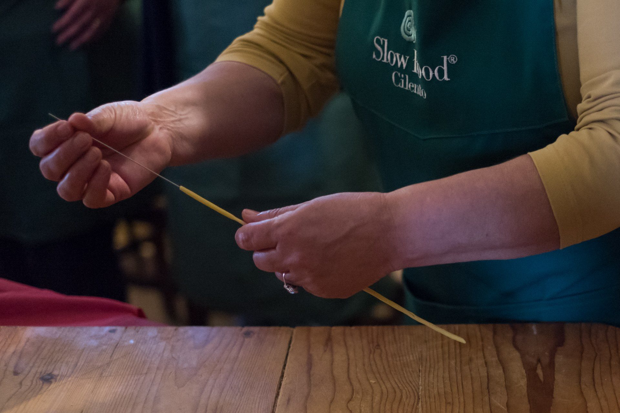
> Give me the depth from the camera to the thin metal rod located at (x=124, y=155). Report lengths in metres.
I'd estimate 0.70 m.
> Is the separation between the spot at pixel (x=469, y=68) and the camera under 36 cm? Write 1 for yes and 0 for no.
0
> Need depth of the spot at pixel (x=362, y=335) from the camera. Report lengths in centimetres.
Around 69 cm.
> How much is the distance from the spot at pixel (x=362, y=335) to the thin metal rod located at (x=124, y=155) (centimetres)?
approx 23 cm
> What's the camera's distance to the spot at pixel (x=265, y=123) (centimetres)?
About 80 cm from the camera.
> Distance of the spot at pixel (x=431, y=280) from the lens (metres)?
0.82 m from the camera.
